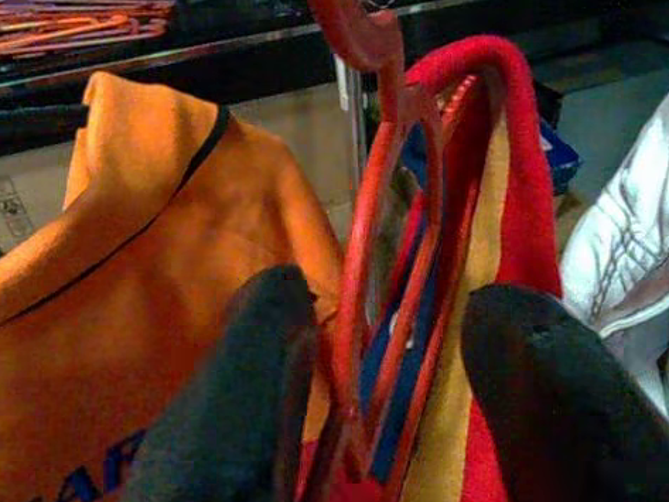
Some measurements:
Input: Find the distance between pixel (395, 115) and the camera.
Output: 10.3 cm.
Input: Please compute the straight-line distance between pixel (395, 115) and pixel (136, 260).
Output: 13.6 cm.
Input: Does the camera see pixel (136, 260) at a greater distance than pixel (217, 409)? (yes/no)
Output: Yes.
